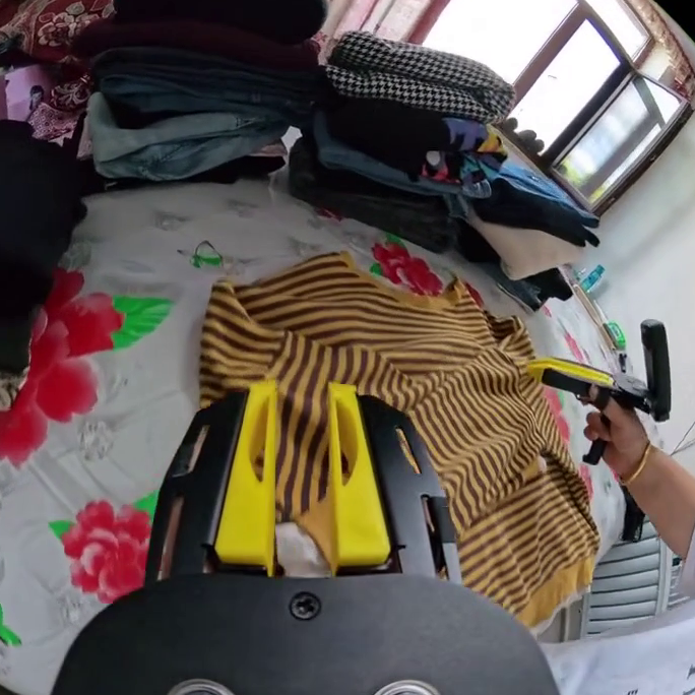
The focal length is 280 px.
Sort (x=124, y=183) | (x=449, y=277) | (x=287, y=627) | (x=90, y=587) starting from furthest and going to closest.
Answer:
(x=449, y=277)
(x=124, y=183)
(x=90, y=587)
(x=287, y=627)

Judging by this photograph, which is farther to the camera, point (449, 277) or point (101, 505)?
point (449, 277)

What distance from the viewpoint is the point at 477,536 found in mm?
246

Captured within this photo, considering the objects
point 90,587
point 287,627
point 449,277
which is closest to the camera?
point 287,627

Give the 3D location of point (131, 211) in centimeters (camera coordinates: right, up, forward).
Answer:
(-27.0, 18.7, 28.3)

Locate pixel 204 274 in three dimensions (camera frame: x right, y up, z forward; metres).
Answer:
(-0.151, 0.082, 0.281)

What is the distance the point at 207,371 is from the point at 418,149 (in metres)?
0.42

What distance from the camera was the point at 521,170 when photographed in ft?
2.01

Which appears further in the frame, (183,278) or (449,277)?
(449,277)

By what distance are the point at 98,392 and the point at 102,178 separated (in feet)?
1.05

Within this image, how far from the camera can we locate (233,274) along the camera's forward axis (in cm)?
29.8

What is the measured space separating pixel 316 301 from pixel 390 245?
0.26m

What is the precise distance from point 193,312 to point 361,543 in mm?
257

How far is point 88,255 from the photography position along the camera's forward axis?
0.22 meters

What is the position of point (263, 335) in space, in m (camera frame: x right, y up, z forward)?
(-0.074, 0.012, 0.248)

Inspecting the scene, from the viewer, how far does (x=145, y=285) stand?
24.0 cm

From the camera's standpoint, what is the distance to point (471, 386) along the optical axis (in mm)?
351

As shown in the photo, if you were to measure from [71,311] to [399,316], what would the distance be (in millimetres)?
376

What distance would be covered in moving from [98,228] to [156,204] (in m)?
0.09

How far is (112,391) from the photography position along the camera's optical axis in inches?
6.90

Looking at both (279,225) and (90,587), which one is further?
(279,225)

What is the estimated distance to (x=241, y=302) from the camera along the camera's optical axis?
0.26 metres

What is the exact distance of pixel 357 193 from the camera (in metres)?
0.47
